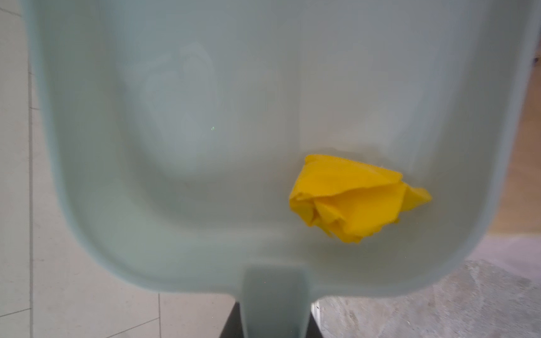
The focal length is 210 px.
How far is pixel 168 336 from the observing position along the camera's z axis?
30.0 cm

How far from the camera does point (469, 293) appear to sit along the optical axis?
0.912 feet

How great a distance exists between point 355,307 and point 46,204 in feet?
1.59

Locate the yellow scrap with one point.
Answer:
(355, 195)

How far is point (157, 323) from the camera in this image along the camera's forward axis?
11.56 inches

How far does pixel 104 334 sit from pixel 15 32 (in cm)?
34.7

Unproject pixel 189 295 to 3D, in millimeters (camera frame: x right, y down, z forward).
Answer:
(-131, 191, 328)

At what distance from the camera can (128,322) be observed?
0.891 feet

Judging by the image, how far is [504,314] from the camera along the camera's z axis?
0.26 m

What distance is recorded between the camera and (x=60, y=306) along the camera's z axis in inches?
9.16

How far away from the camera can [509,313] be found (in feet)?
0.83

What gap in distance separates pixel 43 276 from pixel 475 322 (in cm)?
53.4

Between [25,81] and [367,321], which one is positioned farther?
[367,321]

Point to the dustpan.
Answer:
(203, 111)

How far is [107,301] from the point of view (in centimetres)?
26.1

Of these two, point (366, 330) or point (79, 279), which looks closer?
point (79, 279)

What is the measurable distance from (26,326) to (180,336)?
180 millimetres

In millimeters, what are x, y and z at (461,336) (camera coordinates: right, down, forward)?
(261, 214, 281)

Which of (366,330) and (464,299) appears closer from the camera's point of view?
(464,299)
